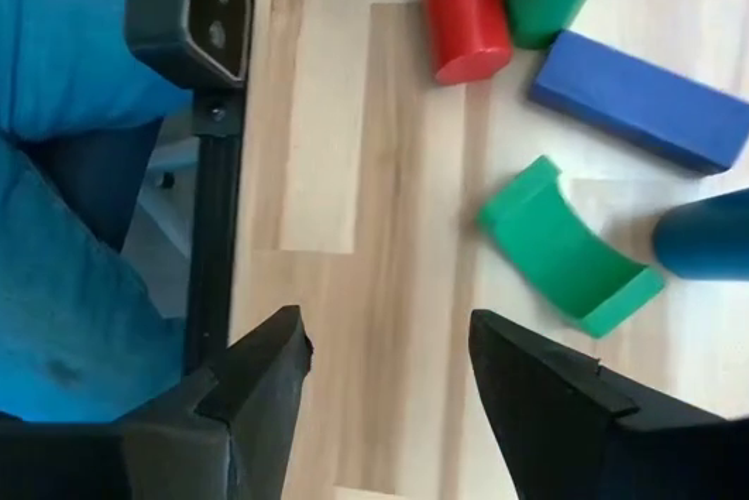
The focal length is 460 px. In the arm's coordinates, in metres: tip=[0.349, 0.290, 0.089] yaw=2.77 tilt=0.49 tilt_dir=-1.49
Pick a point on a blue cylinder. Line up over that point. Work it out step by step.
Blue cylinder: at (722, 233)
Spot straight below the gripper: (419, 308)
Gap right in the picture ≈ 0.093 m
Gap up in the picture ≈ 0.026 m
Picture right, in the arm's axes = (cos(yaw), sin(yaw)) = (cos(2.77), sin(2.77)) = (-0.932, 0.363)
Picture up, in the arm's axes = (-sin(yaw), cos(yaw)) = (-0.363, -0.932)
Move = gap right * picture right + gap up * picture up = 0.093 * (-0.932, 0.363) + 0.026 * (-0.363, -0.932) = (-0.096, 0.010) m
Target = tip + move = (0.349, 0.290) + (-0.096, 0.010) = (0.253, 0.300) m
Distance to move = sqrt((-0.096)^2 + 0.010^2) = 0.097 m
Lined up before moving (within 0.02 m)? 0.097 >= 0.02, so no
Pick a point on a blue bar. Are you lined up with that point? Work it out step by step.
Blue bar: at (659, 110)
Spot straight below the gripper: (419, 308)
Gap right in the picture ≈ 0.088 m
Gap up in the picture ≈ 0.073 m
Picture right, in the arm's axes = (cos(yaw), sin(yaw)) = (cos(2.77), sin(2.77)) = (-0.932, 0.363)
Picture up, in the arm's axes = (-sin(yaw), cos(yaw)) = (-0.363, -0.932)
Move = gap right * picture right + gap up * picture up = 0.088 * (-0.932, 0.363) + 0.073 * (-0.363, -0.932) = (-0.109, -0.036) m
Target = tip + move = (0.349, 0.290) + (-0.109, -0.036) = (0.240, 0.254) m
Distance to move = sqrt((-0.109)^2 + (-0.036)^2) = 0.115 m
Lined up (within 0.02 m)? 0.115 >= 0.02, so no
